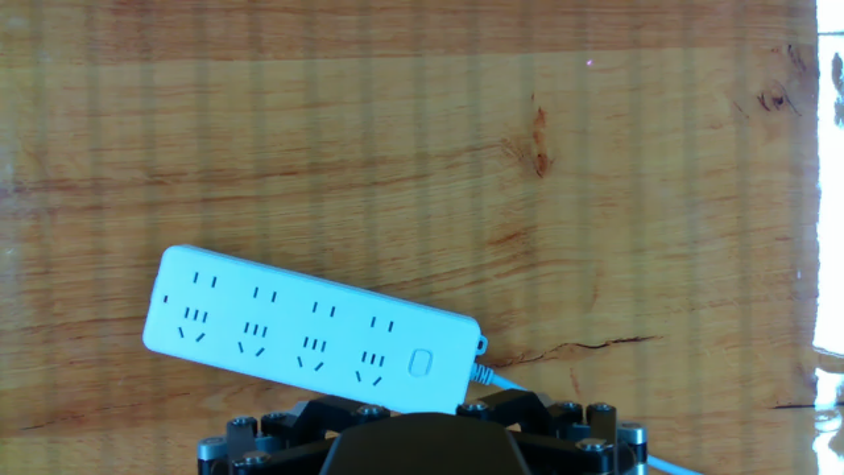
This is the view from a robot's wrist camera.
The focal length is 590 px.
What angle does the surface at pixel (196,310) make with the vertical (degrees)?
90
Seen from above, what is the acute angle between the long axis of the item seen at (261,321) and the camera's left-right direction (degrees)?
14
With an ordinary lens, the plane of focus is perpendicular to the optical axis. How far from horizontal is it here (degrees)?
1
